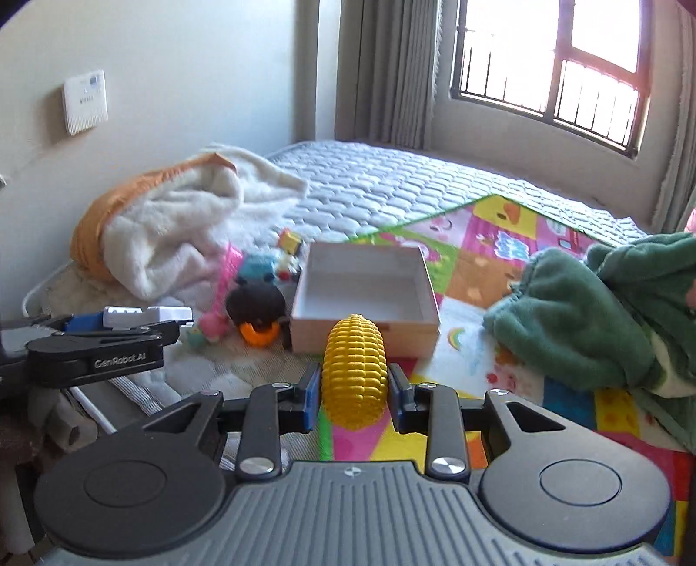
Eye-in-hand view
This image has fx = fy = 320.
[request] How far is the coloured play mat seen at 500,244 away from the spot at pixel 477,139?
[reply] 153.0cm
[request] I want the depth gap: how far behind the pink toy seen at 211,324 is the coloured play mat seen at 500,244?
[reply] 31.0cm
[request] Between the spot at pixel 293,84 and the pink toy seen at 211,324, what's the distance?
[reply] 140.7cm
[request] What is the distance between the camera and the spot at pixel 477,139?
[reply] 189.4cm
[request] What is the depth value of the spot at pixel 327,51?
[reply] 133.9cm
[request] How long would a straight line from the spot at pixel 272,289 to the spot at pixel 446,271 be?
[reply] 34.9cm
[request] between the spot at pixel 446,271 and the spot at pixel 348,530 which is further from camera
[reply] The spot at pixel 446,271
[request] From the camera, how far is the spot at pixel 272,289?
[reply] 48.3cm
